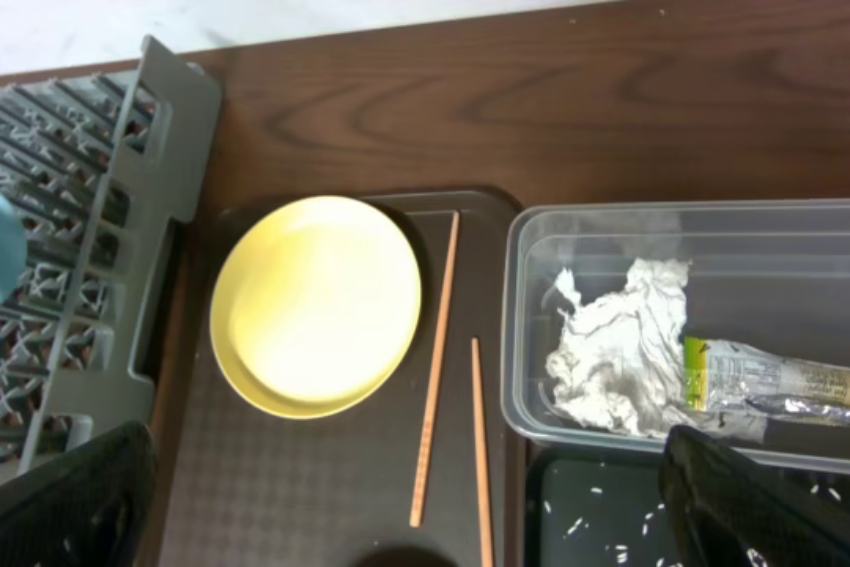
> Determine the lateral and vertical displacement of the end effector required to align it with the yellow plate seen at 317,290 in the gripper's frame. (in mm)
74 mm left and 116 mm down
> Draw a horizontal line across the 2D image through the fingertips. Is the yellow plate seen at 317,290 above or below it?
above
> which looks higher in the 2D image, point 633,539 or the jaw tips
the jaw tips
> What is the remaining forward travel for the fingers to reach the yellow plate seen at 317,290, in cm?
32.0 cm
